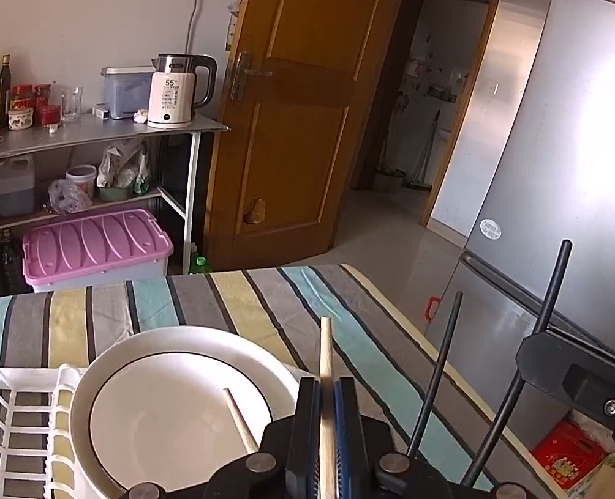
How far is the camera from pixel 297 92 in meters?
1.439

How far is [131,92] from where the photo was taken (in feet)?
3.741

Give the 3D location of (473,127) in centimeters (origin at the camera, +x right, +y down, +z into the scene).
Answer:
(120.9, -93.9, 251.7)

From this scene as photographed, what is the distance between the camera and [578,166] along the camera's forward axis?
2.188 feet

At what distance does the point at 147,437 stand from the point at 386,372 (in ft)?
0.855

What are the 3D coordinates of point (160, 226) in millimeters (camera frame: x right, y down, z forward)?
(-596, -103, 1455)

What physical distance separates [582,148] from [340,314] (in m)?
0.674

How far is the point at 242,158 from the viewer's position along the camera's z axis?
1.434m

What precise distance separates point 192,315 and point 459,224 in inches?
107.31

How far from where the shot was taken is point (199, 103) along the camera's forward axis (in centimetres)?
112.5

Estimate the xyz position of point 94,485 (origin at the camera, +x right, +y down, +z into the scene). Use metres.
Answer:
(-0.116, 0.120, 0.147)

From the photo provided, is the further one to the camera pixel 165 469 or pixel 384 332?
pixel 384 332

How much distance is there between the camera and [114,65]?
120.1 cm

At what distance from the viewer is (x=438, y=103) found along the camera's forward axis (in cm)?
352.4

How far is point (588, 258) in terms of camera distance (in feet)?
2.217

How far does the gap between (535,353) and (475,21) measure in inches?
129.53

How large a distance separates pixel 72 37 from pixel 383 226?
230.8 cm

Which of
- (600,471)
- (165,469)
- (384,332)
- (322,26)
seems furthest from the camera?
(322,26)

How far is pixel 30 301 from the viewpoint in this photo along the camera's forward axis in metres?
0.348

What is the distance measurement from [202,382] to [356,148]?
5.722 feet

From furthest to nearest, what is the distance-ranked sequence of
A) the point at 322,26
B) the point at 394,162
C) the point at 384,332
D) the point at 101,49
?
the point at 394,162
the point at 322,26
the point at 101,49
the point at 384,332

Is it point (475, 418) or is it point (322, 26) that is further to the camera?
point (322, 26)

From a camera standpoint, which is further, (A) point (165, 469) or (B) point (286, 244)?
(B) point (286, 244)
